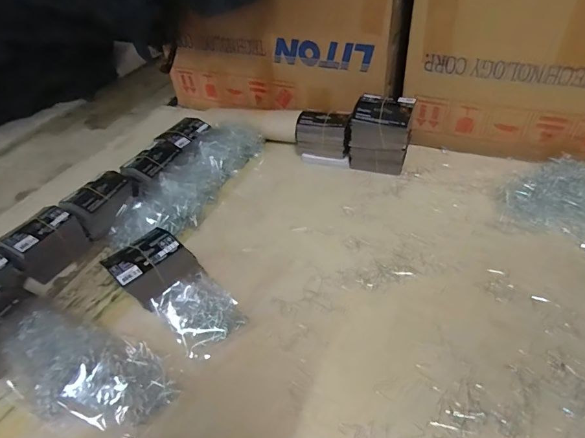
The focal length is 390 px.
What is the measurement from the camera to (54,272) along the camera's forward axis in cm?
62.8

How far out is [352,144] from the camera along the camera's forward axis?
0.739 meters

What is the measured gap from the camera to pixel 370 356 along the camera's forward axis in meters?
0.491

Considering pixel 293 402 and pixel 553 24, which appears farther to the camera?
pixel 553 24

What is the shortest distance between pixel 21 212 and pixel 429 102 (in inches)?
33.02

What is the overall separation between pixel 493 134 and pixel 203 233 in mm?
585

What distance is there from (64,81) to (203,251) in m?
0.943

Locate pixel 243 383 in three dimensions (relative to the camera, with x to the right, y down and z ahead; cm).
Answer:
(-6.0, 20.1, 47.6)

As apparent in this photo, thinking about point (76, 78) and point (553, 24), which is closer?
point (553, 24)

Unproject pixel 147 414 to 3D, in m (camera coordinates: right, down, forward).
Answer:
(-0.167, 0.226, 0.450)

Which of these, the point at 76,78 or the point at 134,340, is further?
the point at 76,78

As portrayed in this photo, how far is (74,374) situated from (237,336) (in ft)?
0.640

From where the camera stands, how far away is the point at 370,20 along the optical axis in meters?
0.734

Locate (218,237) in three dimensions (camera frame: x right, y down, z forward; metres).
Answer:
(-0.124, 0.032, 0.662)

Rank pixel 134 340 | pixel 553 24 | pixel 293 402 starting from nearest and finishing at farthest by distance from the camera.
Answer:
pixel 293 402
pixel 134 340
pixel 553 24

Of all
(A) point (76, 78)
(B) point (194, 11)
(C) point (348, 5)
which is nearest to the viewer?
(C) point (348, 5)

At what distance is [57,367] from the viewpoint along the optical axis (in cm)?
46.1

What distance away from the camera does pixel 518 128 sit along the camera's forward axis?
74.6 cm

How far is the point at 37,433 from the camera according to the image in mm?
444

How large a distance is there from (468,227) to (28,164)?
3.101 ft

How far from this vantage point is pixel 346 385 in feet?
1.525

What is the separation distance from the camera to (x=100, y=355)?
0.479 metres

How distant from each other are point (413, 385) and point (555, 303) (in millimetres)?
239
